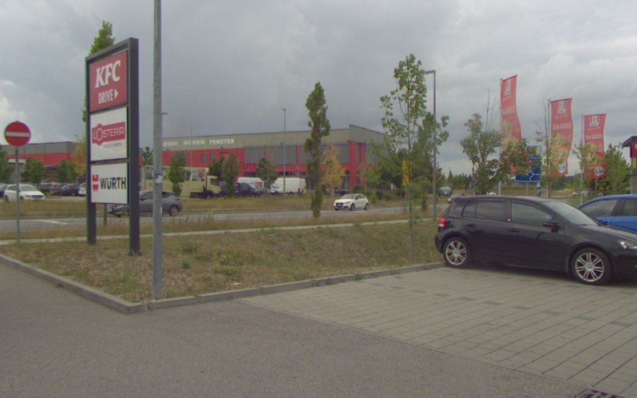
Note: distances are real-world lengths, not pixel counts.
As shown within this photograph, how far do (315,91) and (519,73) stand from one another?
911 cm

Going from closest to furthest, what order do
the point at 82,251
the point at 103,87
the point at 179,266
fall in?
the point at 179,266 < the point at 82,251 < the point at 103,87

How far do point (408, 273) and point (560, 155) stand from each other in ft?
76.5

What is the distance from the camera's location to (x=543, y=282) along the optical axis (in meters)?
9.67

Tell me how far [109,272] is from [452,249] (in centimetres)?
670

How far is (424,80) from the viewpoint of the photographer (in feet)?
57.5

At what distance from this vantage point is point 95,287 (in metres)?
7.59

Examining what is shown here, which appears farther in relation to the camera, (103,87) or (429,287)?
(103,87)

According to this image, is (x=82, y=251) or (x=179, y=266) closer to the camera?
(x=179, y=266)

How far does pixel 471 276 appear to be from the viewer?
10.3 meters

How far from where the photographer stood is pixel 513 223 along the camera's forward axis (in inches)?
427

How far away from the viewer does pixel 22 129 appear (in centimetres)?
1332

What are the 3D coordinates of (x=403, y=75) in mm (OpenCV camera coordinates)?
(2670, -3778, 18054)

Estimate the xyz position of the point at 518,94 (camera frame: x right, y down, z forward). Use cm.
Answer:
(820, -416, 2378)

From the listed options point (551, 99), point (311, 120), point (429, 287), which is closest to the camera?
point (429, 287)

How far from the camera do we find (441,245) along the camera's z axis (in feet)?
39.1

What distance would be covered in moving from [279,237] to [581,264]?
1015 cm

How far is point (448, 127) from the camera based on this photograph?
60.0 ft

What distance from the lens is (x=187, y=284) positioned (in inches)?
337

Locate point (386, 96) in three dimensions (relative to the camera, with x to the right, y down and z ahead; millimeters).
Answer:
(2087, -3078, 17722)

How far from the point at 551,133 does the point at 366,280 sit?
21351 millimetres

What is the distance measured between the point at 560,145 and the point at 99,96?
25321 millimetres
